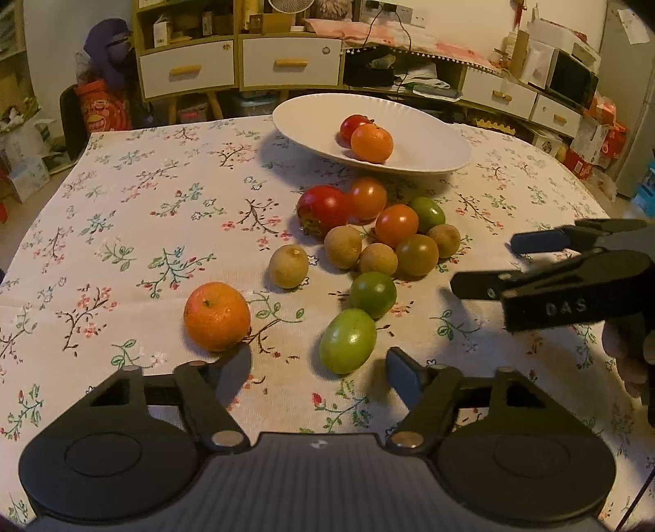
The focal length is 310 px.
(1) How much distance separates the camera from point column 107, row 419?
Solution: ~57 millimetres
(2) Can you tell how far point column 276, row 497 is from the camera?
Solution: ~44 millimetres
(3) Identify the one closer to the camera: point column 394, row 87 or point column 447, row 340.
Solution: Point column 447, row 340
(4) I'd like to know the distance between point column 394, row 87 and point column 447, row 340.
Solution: ~1170 millimetres
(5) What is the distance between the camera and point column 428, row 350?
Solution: ~167 millimetres
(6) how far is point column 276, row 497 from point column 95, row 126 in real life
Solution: ~1421 millimetres
